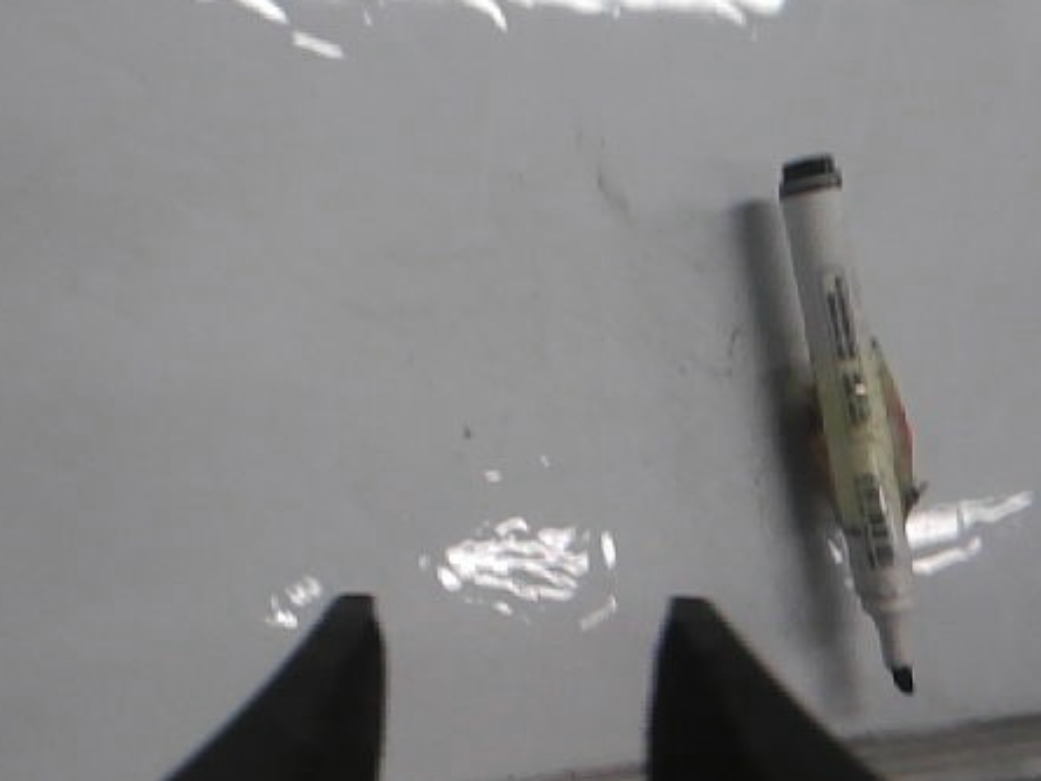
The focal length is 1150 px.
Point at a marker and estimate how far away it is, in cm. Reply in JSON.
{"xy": [866, 438], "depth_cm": 28.1}
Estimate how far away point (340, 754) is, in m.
0.096
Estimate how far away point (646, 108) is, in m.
0.286
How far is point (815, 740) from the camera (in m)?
0.087
